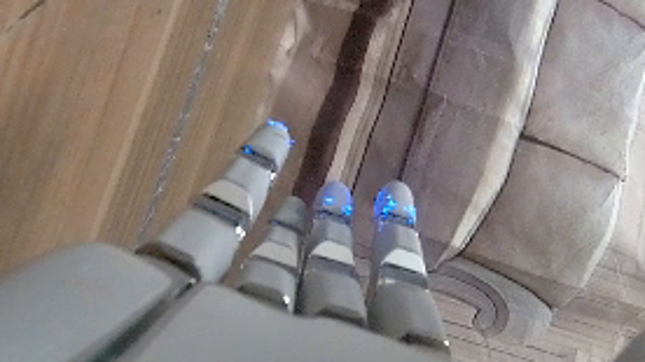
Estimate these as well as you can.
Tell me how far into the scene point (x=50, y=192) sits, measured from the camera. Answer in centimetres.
25.6 centimetres.
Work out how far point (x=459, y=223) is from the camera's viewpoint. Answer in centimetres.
59.6 centimetres.
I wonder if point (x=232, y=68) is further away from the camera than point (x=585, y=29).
Nope.
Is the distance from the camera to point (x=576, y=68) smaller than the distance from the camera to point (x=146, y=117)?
Nope.
